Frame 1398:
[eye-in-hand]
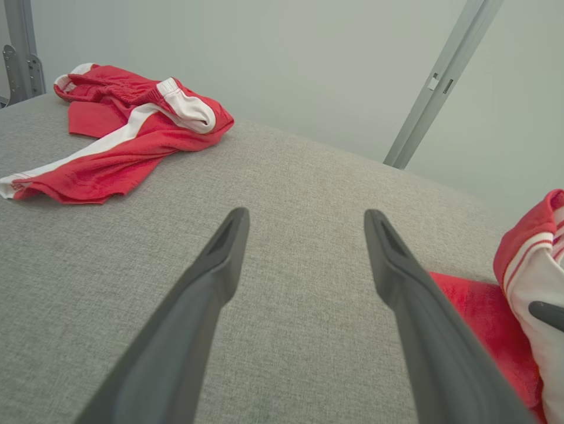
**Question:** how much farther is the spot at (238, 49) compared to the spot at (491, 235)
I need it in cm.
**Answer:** 30.8 cm.

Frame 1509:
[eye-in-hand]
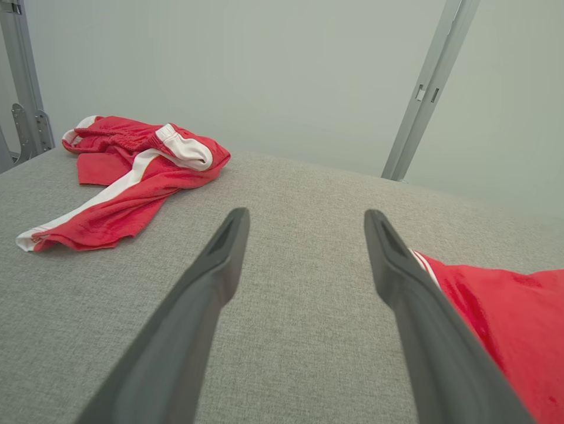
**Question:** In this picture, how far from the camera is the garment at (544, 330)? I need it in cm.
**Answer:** 21.7 cm.

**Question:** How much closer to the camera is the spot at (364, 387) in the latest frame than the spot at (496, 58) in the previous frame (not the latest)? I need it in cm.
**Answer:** 41.4 cm.

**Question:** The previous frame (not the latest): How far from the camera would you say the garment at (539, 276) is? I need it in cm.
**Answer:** 17.9 cm.

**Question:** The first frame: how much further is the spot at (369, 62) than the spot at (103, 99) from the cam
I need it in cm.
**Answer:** 31.1 cm.

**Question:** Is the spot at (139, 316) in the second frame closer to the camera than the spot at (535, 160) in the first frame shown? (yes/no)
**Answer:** Yes.

